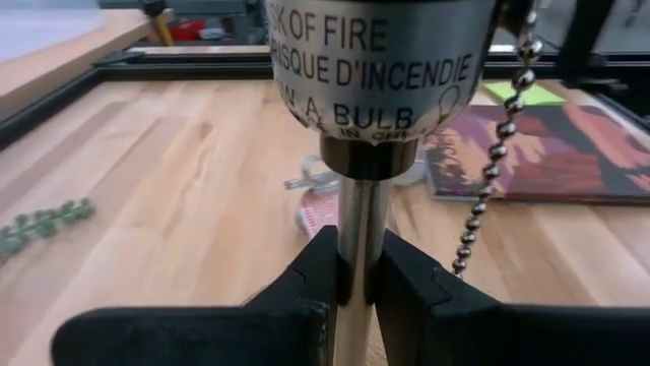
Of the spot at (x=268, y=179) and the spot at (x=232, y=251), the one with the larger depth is the spot at (x=268, y=179).
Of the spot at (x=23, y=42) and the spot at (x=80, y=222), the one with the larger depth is the spot at (x=23, y=42).
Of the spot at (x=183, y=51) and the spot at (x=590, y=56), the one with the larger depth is the spot at (x=183, y=51).
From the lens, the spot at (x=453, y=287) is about 6.5 centimeters away.
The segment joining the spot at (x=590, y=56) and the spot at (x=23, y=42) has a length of 86.1 centimeters.
